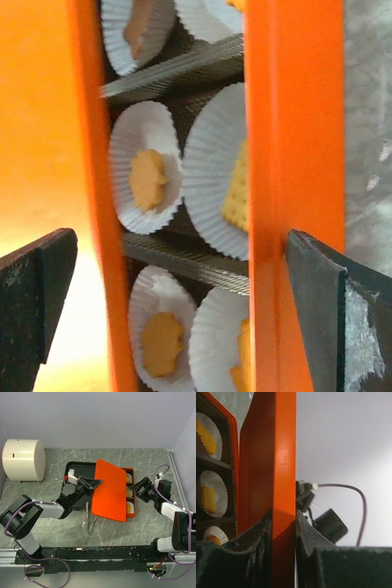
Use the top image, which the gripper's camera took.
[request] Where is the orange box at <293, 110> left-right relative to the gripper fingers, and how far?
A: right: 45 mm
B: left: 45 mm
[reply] A
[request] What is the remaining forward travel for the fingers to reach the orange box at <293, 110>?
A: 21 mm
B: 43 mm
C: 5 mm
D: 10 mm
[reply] B
